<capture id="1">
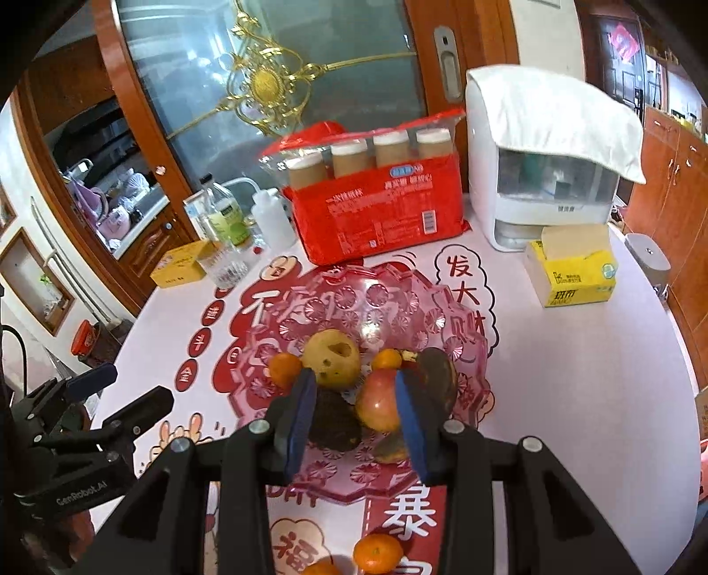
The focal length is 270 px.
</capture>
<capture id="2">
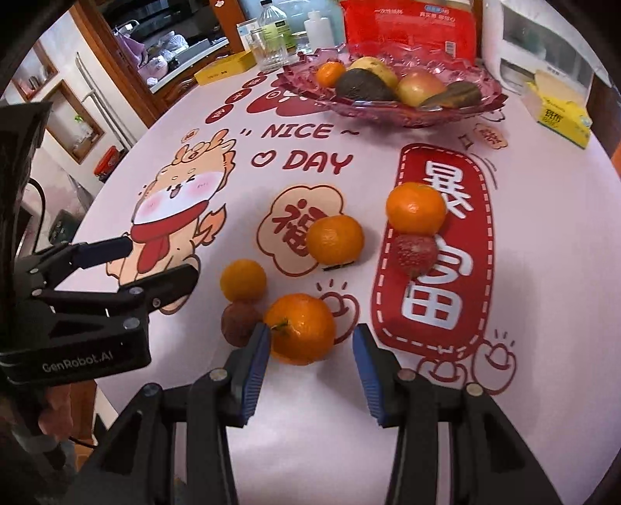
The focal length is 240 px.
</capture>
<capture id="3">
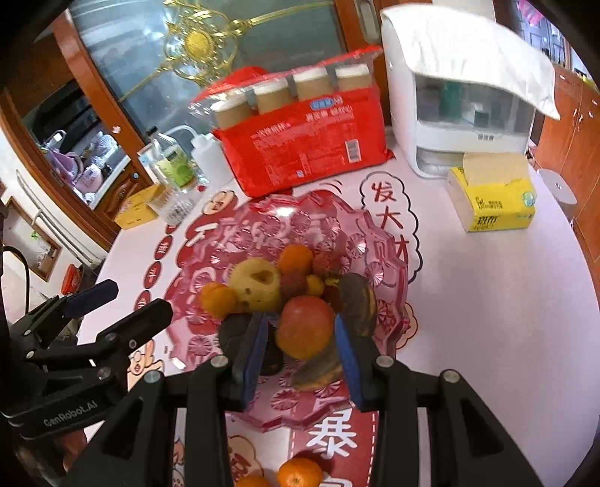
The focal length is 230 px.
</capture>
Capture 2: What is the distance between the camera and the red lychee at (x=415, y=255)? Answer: 13.9 cm
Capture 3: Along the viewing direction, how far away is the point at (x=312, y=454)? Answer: 18.1 cm
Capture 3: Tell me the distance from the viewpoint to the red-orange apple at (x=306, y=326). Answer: 20.4 cm
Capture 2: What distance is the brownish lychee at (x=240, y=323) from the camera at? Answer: 14.7 cm
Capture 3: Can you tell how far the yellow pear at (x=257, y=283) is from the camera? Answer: 24.8 cm
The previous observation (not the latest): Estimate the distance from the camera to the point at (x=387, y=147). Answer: 21.7 cm
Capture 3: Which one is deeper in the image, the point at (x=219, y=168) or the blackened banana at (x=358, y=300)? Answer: The point at (x=219, y=168)
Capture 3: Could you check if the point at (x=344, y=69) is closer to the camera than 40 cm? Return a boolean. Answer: True
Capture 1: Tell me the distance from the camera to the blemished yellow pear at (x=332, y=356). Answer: 28.3 cm
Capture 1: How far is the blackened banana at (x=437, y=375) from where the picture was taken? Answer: 24.1 cm
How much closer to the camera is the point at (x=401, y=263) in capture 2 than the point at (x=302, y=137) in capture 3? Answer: 17.8 cm
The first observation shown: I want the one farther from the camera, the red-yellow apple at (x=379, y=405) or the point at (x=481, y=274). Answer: The point at (x=481, y=274)
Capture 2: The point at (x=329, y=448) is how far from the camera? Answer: 12.4 cm
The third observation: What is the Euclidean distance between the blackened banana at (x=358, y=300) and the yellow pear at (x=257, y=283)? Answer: 11.0 cm
